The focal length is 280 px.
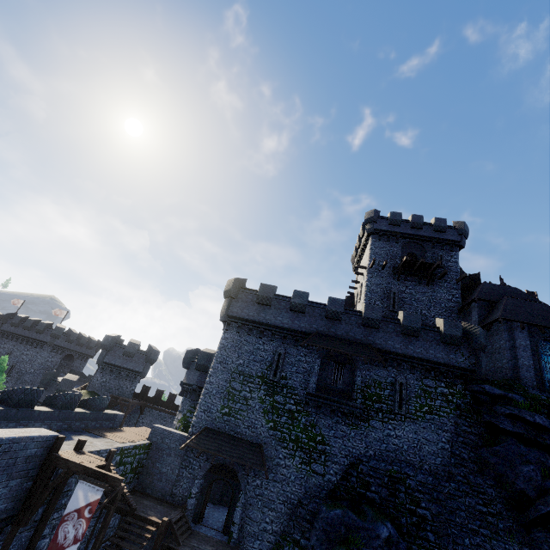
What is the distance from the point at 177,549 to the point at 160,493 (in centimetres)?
436

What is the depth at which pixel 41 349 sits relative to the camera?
44.2 m

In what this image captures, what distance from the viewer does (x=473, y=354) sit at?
20750mm

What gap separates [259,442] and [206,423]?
4.11 meters

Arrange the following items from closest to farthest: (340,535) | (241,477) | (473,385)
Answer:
(340,535) < (241,477) < (473,385)

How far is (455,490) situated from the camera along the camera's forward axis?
17.2 m

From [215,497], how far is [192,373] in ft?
33.9

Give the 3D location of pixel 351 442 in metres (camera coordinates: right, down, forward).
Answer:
(5.34, 11.61, 19.09)

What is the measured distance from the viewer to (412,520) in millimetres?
16438

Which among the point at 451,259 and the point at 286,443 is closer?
the point at 286,443

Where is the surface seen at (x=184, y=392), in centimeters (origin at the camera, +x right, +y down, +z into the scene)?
(-920, 1190, 2789)

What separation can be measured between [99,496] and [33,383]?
45.2 metres

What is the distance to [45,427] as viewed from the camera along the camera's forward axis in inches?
599

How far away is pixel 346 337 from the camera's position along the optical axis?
22.1m

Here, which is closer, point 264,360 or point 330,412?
point 330,412

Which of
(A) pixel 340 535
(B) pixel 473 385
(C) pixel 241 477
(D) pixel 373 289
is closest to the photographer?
(A) pixel 340 535

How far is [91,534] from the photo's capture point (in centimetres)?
1523

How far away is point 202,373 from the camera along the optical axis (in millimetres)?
26328

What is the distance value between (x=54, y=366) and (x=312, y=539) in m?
49.5

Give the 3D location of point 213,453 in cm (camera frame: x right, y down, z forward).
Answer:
(-418, 1213, 1870)

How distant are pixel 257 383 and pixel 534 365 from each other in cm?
2068

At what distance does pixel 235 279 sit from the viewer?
974 inches
